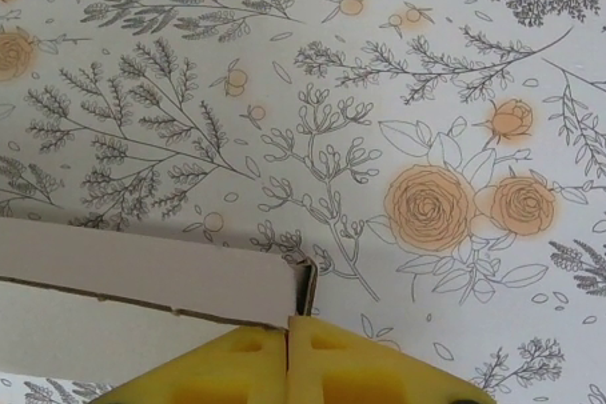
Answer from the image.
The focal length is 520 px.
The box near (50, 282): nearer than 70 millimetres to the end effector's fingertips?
Yep

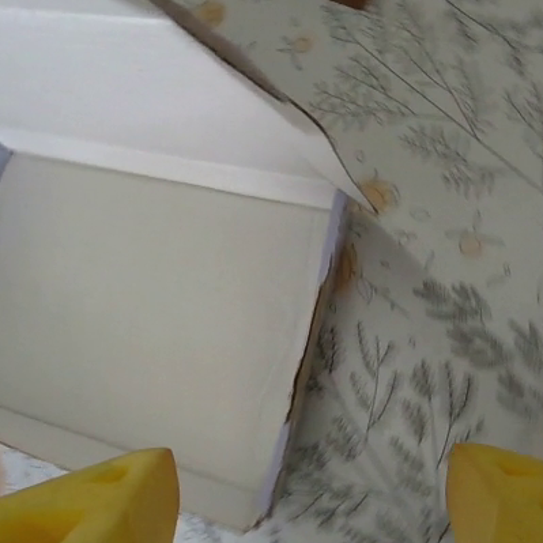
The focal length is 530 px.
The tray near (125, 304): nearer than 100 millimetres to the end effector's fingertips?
Nope

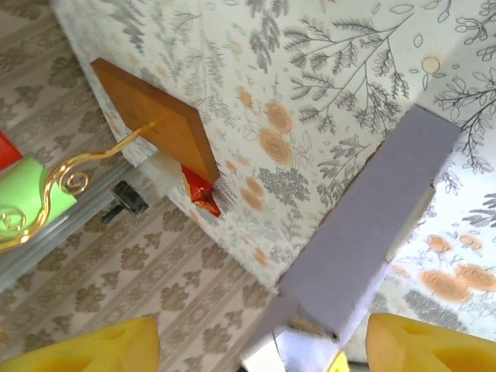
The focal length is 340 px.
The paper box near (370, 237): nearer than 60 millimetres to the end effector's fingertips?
Nope

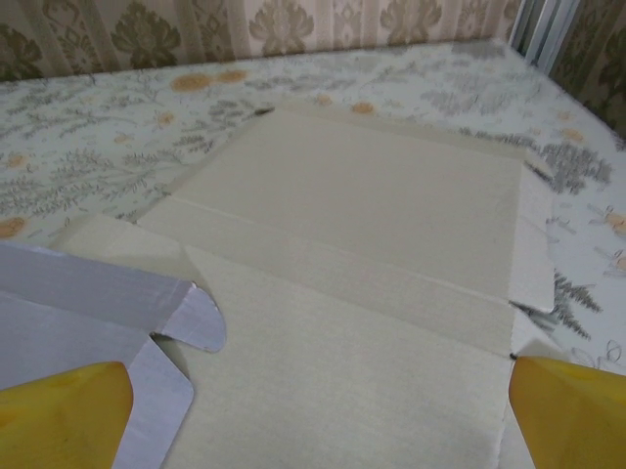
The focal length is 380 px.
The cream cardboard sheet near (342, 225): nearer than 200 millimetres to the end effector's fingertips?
Yep

